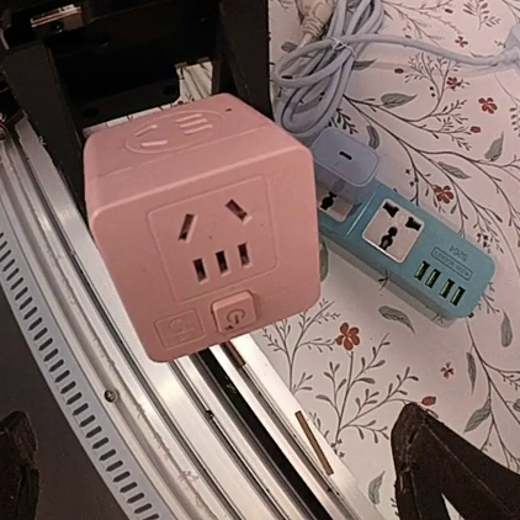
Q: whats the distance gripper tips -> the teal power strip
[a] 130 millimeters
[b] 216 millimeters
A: b
